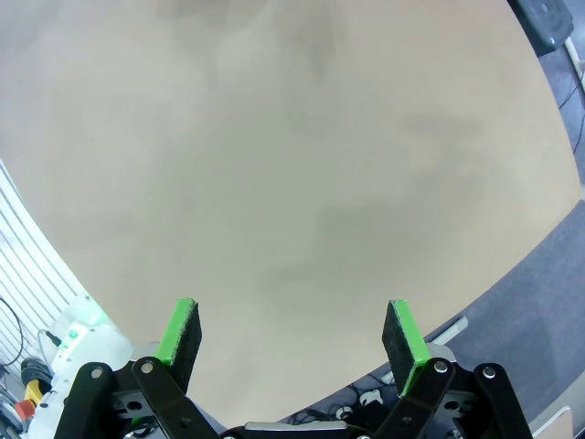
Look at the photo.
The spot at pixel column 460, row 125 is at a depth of 30.7 centimeters.
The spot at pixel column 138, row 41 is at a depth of 26.0 centimeters.
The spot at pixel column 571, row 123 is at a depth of 117.6 centimeters.
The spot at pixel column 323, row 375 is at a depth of 37.3 centimeters.
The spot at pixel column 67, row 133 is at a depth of 27.5 centimeters.
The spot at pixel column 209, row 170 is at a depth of 30.0 centimeters.
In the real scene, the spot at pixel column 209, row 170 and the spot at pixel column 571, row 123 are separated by 177.6 centimeters, point to point.
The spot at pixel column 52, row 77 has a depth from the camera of 25.7 centimeters.
